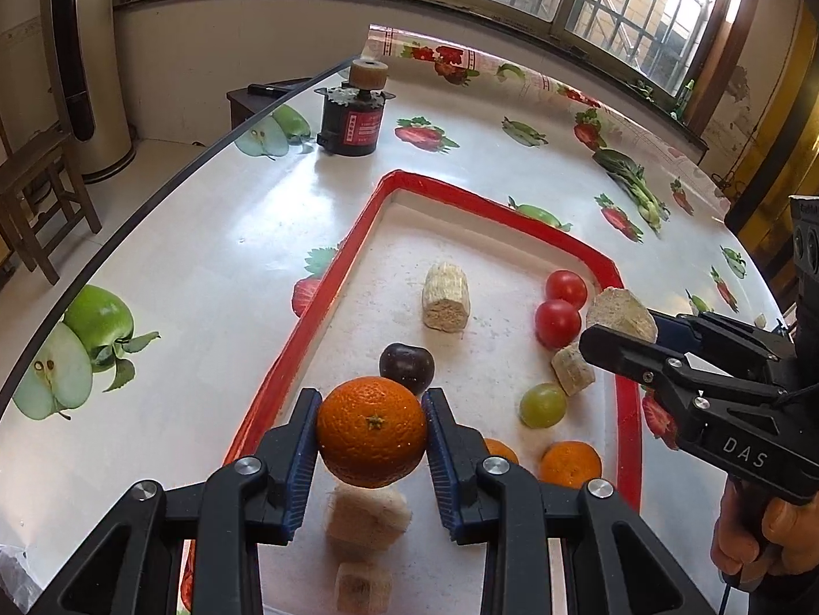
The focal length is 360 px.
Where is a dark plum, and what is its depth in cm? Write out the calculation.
Position in the image: (407, 367)
Edge pixels: (384, 351), (432, 379)
Apparent size = sqrt((432 - 384)^2 + (379 - 351)^2) = 56 px
Real size: about 2.8 cm
Depth = focal length * real size / apparent size = 360 * 2.8 / 56 = 18.0 cm
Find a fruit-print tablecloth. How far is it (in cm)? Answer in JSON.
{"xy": [187, 275], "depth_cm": 20.1}
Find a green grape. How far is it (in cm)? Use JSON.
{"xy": [542, 404], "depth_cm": 16.8}
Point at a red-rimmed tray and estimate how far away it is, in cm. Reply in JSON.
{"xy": [354, 229], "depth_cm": 20.8}
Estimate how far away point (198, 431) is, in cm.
15.2
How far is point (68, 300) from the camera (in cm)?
15.4
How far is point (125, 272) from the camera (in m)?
0.180
